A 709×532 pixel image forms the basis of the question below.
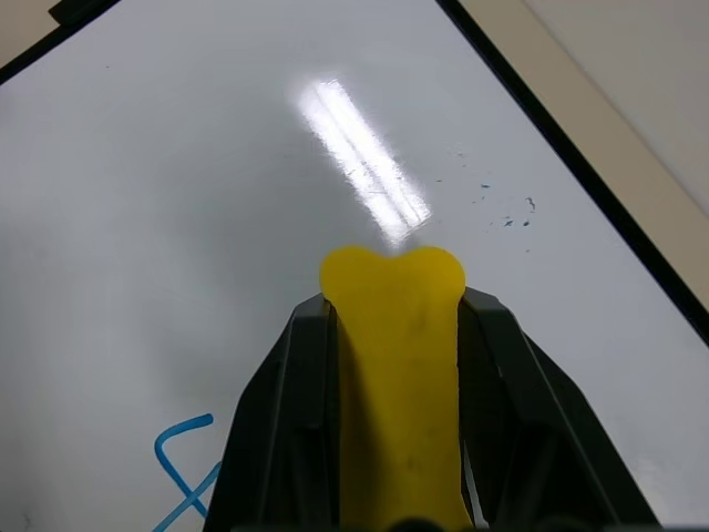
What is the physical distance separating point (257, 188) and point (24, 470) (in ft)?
0.344

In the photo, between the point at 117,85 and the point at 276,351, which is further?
the point at 117,85

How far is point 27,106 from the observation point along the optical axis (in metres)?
0.141

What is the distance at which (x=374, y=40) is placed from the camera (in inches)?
5.11

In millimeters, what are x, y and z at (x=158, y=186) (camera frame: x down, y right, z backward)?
(-24, -57, -132)

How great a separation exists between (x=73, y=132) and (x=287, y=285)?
8.6cm

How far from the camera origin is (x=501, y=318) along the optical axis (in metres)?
0.078

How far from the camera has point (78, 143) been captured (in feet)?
0.449

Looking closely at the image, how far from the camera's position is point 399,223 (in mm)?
122

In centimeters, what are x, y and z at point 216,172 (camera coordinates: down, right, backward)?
(-2.8, -3.9, -13.0)

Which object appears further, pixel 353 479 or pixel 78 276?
pixel 78 276

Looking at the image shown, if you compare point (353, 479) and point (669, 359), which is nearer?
point (353, 479)

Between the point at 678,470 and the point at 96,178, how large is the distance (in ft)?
0.582

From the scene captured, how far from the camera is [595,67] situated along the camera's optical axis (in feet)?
0.414

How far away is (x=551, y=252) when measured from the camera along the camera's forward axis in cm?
11.6

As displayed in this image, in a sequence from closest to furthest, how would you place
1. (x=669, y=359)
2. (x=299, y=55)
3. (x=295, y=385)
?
(x=295, y=385) → (x=669, y=359) → (x=299, y=55)

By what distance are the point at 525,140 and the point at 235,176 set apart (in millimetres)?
84

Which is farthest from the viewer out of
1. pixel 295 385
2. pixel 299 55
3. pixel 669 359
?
pixel 299 55

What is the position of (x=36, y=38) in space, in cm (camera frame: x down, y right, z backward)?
(-7.5, -10.3, -14.3)

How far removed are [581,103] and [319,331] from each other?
104mm

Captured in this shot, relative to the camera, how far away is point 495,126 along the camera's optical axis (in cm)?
12.3

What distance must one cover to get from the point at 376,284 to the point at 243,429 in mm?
38

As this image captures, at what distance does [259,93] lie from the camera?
13.2 cm
